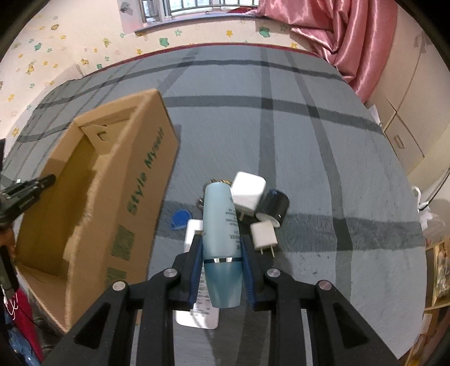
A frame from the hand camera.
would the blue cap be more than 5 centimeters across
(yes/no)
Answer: No
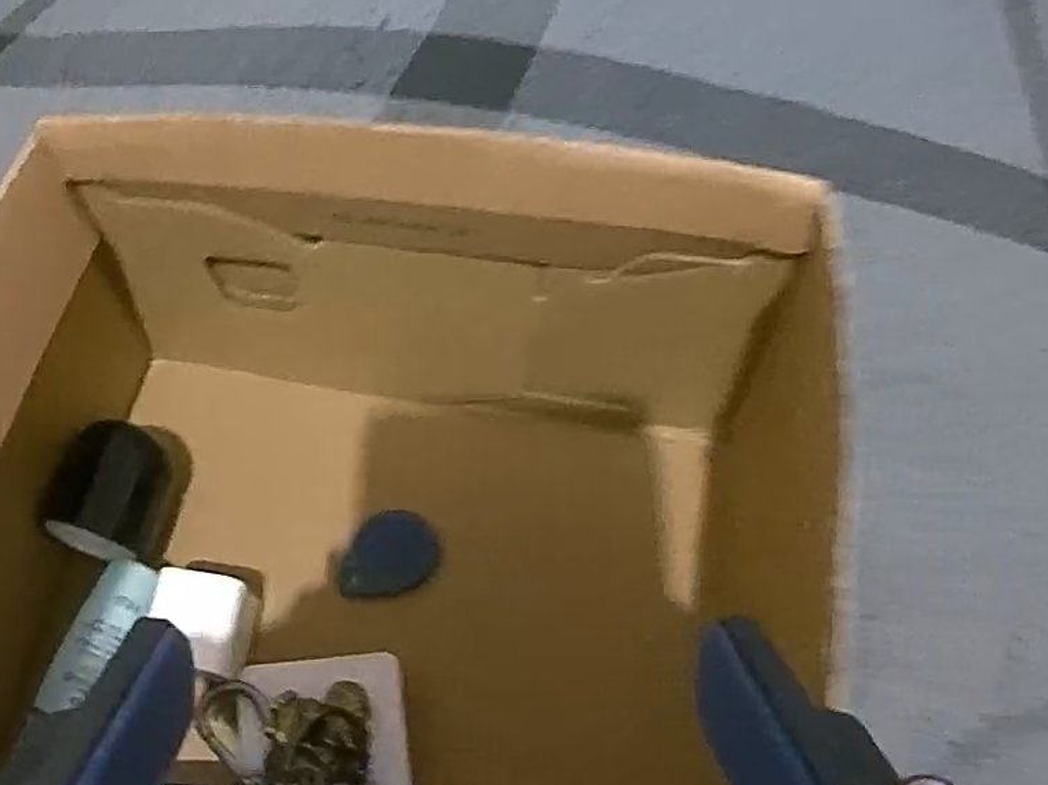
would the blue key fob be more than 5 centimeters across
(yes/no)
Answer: No
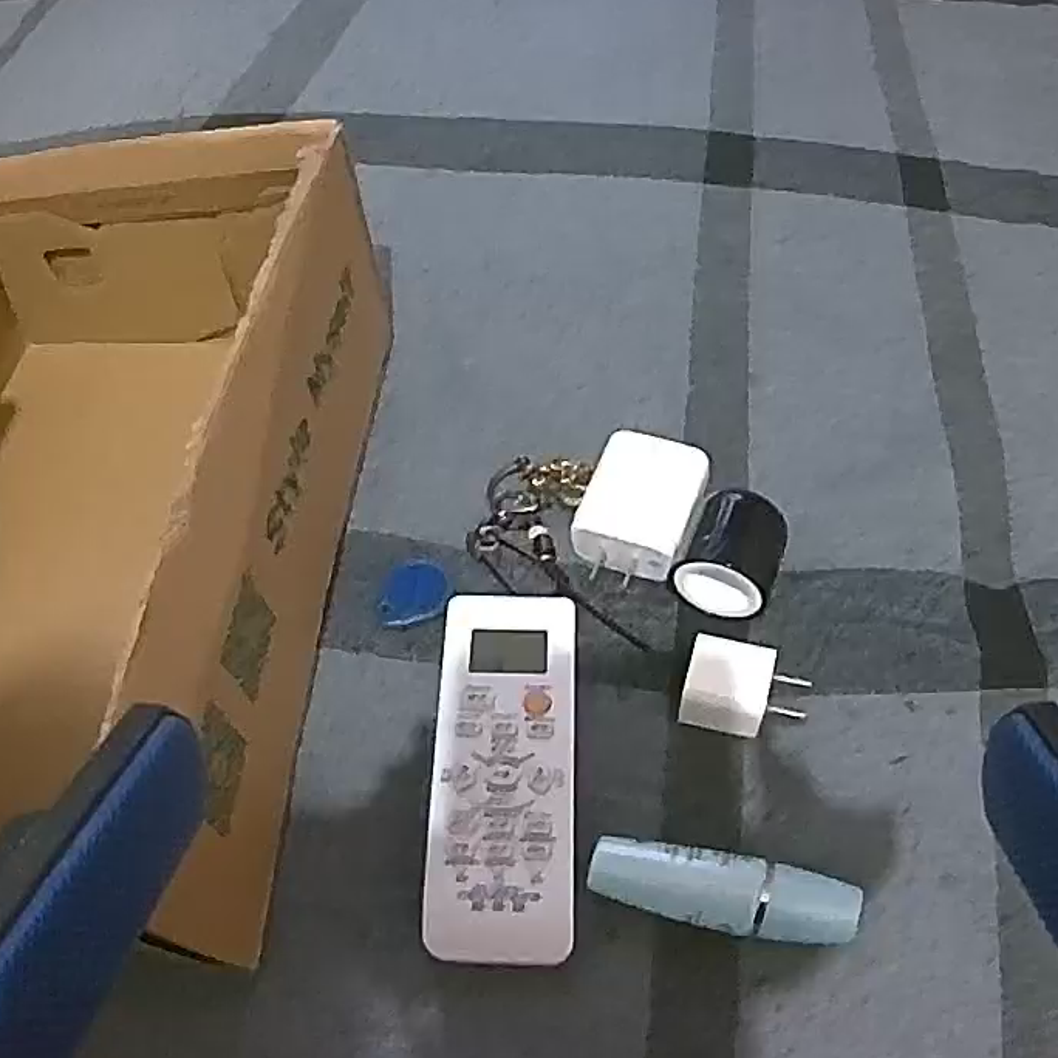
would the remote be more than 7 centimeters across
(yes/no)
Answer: No
